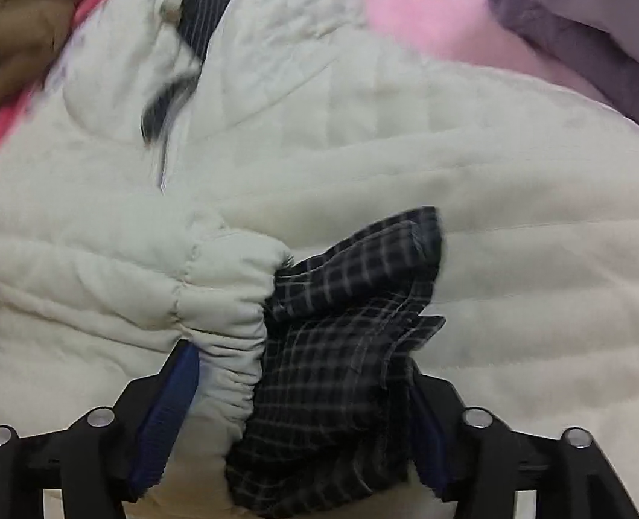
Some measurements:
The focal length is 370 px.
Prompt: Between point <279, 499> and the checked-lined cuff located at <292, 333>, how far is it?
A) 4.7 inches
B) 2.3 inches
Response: B)

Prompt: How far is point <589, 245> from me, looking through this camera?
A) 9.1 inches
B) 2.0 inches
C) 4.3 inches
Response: C)

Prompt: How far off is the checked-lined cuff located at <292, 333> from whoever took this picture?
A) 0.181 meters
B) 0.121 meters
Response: B)

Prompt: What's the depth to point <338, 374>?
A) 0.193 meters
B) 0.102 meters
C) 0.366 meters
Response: B)

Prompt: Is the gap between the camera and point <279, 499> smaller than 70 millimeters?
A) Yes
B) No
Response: B)

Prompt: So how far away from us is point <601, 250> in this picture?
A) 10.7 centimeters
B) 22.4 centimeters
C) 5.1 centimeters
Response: A)

